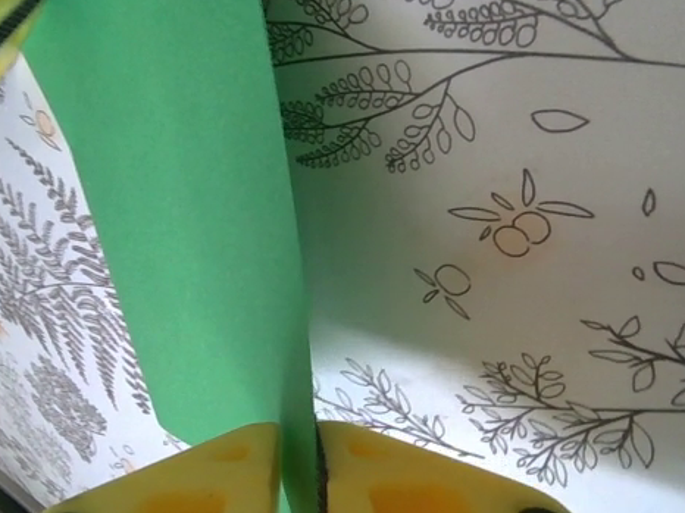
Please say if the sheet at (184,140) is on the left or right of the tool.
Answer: left
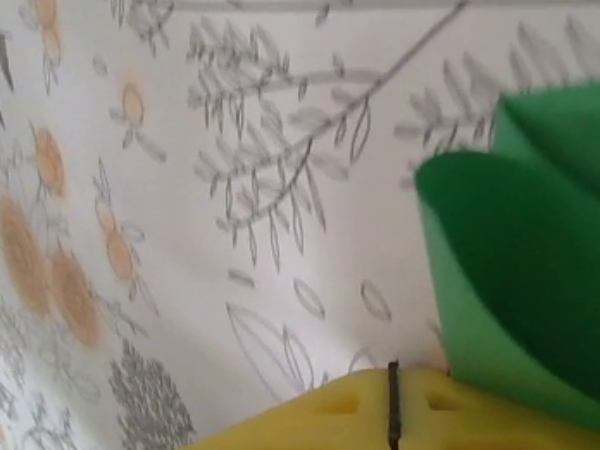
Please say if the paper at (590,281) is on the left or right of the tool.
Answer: right
